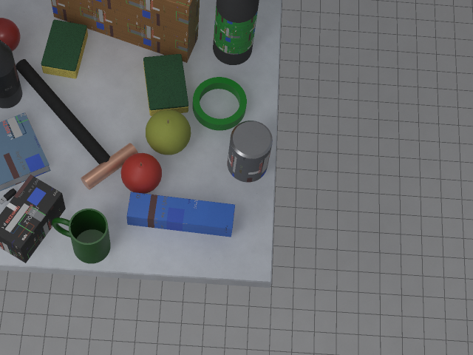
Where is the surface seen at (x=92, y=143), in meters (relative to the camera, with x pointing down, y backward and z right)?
(-0.062, -1.911, -0.260)

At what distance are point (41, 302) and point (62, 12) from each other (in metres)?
0.924

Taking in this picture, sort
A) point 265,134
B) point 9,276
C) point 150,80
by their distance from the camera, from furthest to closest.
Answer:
point 9,276, point 150,80, point 265,134

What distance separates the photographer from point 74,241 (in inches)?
69.68

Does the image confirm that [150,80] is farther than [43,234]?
Yes

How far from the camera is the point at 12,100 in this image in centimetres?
193.8

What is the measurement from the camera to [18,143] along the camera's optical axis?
1903 millimetres

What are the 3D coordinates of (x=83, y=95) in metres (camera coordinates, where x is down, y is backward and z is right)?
(-0.154, -1.978, -0.286)

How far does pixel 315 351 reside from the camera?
8.742ft

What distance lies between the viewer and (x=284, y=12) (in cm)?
307.1

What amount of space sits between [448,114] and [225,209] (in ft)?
4.224

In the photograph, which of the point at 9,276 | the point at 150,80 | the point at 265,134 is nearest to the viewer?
the point at 265,134

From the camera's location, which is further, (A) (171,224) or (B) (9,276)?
(B) (9,276)

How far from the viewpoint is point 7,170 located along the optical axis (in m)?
1.880

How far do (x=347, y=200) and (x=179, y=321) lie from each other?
559 mm

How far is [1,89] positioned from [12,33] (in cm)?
12.9

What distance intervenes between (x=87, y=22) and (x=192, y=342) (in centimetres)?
97.0

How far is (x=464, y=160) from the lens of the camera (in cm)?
290.9

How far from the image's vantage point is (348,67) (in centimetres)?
300.8

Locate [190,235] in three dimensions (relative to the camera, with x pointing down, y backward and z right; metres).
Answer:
(0.103, -1.877, -0.082)

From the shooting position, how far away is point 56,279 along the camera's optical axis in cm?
270.0

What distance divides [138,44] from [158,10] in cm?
14.6

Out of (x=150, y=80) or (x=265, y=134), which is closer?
(x=265, y=134)
